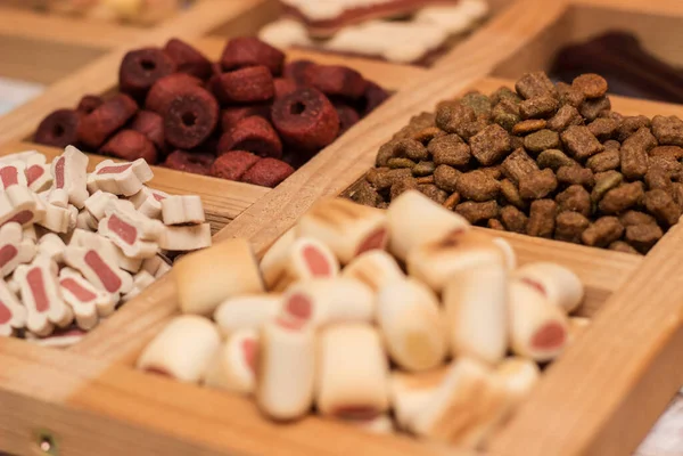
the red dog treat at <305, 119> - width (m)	0.03
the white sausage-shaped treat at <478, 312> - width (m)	0.02
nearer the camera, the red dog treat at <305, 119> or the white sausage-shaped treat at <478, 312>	white sausage-shaped treat
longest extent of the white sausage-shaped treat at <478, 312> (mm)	33
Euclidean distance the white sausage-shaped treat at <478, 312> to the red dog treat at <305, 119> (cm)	23
